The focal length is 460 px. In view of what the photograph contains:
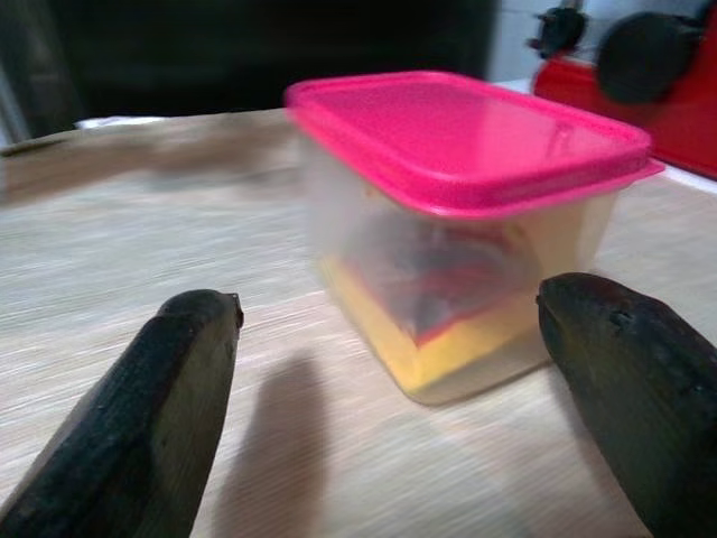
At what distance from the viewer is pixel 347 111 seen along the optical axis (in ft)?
0.445

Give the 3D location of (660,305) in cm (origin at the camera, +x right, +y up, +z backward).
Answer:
(5.1, -0.7, -7.6)

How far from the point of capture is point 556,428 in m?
0.110

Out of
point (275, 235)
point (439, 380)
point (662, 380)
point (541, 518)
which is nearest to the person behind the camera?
point (662, 380)

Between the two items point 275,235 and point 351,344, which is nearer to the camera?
point 351,344

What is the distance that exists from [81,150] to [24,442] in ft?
0.683

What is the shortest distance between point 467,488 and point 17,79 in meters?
0.476

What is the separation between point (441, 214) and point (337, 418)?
0.057 meters

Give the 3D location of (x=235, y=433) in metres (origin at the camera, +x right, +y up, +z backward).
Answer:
(-0.029, -0.041, -0.108)

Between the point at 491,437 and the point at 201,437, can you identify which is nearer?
the point at 201,437

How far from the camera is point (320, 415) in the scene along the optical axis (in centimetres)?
11.3

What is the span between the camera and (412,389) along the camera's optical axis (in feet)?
0.389

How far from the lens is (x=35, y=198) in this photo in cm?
21.0

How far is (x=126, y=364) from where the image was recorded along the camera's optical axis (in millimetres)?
65

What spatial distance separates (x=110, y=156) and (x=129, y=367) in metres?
0.231

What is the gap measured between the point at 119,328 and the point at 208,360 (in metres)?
0.076

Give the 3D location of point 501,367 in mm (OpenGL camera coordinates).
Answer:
(40, -29, -125)

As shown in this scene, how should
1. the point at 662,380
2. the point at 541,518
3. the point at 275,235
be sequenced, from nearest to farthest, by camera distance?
1. the point at 662,380
2. the point at 541,518
3. the point at 275,235

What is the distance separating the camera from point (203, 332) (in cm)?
7.7

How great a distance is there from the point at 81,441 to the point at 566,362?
8.3 cm

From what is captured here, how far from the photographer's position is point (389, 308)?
136 millimetres

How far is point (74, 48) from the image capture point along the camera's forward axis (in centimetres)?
39.2

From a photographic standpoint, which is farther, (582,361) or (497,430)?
(497,430)
